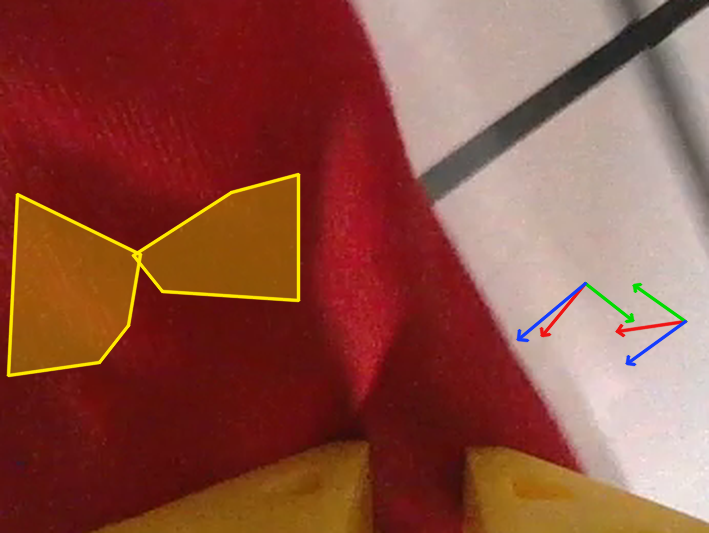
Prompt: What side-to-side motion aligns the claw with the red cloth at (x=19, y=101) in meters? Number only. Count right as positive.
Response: -0.034

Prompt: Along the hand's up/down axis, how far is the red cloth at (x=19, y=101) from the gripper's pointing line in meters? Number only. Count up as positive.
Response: 0.048

